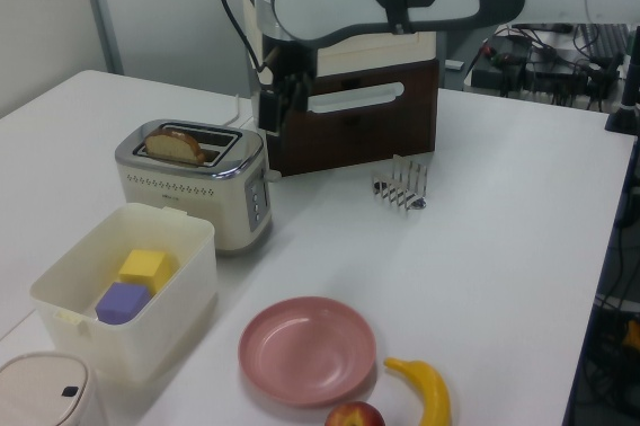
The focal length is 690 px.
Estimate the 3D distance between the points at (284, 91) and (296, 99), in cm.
11.1
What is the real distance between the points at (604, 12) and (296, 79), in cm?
42.2
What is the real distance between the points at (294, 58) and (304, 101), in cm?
14.5
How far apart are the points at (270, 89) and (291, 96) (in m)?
0.040
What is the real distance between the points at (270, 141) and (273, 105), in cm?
7.6
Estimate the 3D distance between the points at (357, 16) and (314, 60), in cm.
22.1
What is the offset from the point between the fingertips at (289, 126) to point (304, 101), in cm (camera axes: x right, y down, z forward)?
2.4, -3.7, 1.7
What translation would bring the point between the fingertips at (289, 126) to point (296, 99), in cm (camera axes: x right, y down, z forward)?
1.2, -4.1, 2.1
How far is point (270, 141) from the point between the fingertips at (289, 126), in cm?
5.7
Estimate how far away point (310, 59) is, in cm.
89.1
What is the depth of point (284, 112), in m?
0.924
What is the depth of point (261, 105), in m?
0.898
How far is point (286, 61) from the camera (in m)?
0.881
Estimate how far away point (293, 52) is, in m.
0.873
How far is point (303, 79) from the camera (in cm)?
94.9
